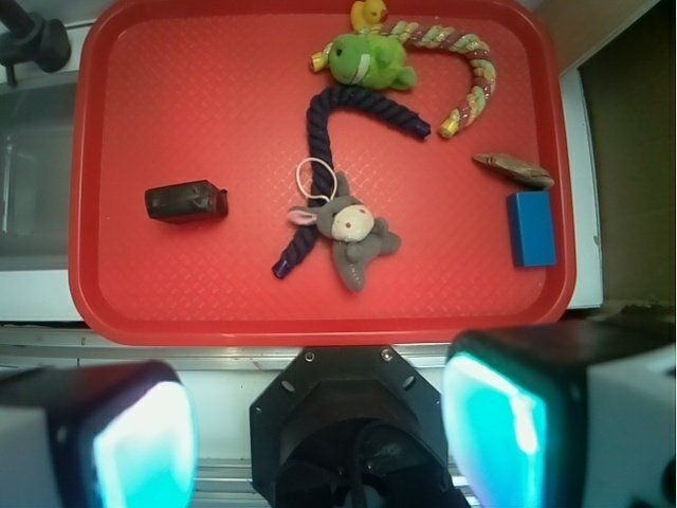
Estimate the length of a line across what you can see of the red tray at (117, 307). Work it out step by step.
Physical size ≈ 40.9 cm
Edge pixels: (72, 173), (568, 173)
Size in pixels = 568 − 72 = 496 px
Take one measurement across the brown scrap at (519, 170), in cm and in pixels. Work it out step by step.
Physical size ≈ 7.0 cm
Edge pixels: (475, 155), (553, 183)
Size in pixels = √((553 − 475)² + (183 − 155)²) = 83 px
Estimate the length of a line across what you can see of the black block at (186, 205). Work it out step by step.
Physical size ≈ 2.5 cm
Edge pixels: (185, 183), (187, 218)
Size in pixels = √((187 − 185)² + (218 − 183)²) = 35 px
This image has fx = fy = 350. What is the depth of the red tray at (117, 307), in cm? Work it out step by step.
Distance from the camera = focal length × physical size ÷ size in pixels = 350 × 40.9 ÷ 496 = 28.9 cm
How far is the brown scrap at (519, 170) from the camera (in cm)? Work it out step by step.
Distance from the camera = focal length × physical size ÷ size in pixels = 350 × 7.0 ÷ 83 = 29.5 cm
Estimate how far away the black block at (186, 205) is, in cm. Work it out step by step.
Distance from the camera = focal length × physical size ÷ size in pixels = 350 × 2.5 ÷ 35 = 25.0 cm
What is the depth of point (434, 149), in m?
0.29
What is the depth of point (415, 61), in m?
0.29
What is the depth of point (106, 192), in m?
0.29
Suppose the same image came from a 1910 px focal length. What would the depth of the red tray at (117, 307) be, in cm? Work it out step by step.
Distance from the camera = focal length × physical size ÷ size in pixels = 1910 × 40.9 ÷ 496 = 157.5 cm
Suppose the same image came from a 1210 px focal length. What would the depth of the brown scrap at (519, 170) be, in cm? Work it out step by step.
Distance from the camera = focal length × physical size ÷ size in pixels = 1210 × 7.0 ÷ 83 = 102.0 cm
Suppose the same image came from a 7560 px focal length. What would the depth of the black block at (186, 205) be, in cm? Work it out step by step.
Distance from the camera = focal length × physical size ÷ size in pixels = 7560 × 2.5 ÷ 35 = 540.0 cm
